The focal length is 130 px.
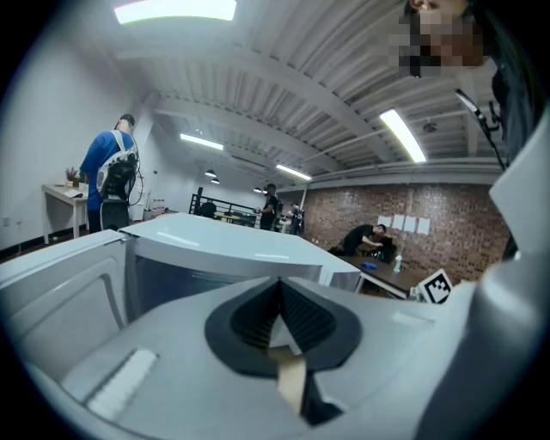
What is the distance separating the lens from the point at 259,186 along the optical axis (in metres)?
4.918

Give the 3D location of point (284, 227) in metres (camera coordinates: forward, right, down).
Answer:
(3.902, 0.310, 0.406)

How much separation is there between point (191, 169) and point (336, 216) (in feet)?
17.543

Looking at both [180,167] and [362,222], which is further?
[180,167]

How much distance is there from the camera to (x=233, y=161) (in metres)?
4.339

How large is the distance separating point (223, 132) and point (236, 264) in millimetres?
3949

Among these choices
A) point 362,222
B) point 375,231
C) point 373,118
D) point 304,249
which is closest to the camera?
point 304,249

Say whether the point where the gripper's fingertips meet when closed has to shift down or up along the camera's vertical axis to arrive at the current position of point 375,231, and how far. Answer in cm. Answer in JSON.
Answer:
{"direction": "down", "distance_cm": 28.9}

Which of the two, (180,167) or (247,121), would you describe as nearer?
(247,121)

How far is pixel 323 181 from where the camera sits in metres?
4.190

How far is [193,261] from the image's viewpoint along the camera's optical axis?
168 millimetres

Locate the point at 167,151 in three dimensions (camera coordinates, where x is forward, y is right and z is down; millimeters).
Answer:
(2986, -3183, -1863)

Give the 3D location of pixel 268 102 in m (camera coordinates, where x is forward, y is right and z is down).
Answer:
(1.808, -0.090, -1.908)

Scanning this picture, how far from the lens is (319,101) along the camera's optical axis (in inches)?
50.21

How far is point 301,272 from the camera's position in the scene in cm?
21.7

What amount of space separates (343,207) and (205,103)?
410.9 cm

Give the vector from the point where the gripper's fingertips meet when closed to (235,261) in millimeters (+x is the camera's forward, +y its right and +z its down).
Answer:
(72, -65, 18)

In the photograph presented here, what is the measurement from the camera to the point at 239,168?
4.446m

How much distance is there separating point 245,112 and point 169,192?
12.717 ft

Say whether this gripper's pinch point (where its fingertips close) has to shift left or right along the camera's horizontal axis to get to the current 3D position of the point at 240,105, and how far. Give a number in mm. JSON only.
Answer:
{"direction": "left", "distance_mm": 638}

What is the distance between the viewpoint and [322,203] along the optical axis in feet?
13.416

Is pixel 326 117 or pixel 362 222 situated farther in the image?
pixel 362 222

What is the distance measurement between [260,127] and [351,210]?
294.9 cm

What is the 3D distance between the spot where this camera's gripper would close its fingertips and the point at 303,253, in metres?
0.182

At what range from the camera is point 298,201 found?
479.8 centimetres

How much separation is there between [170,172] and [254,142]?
3.007 metres

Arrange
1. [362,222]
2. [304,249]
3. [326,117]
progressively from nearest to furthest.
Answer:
1. [304,249]
2. [326,117]
3. [362,222]
